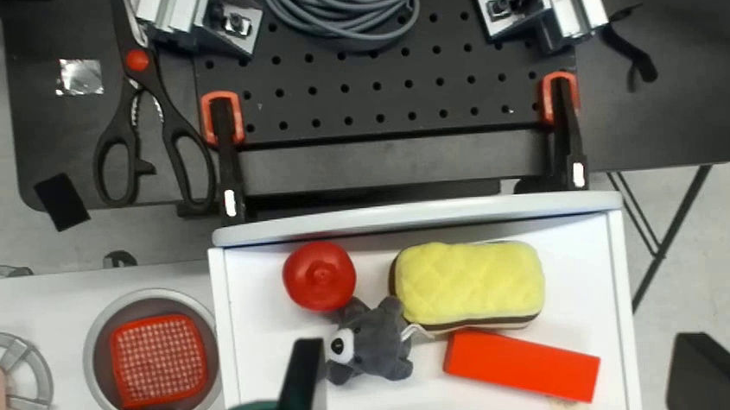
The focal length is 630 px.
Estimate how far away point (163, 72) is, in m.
0.489
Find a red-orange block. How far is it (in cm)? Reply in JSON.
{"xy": [523, 364], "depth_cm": 38.0}
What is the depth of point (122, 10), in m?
0.477
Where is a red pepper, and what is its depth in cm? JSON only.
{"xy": [319, 276], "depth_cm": 33.4}
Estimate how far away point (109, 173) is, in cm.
48.7
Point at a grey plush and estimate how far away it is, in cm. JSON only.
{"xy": [375, 340], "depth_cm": 33.4}
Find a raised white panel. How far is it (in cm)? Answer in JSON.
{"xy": [422, 216], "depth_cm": 33.6}
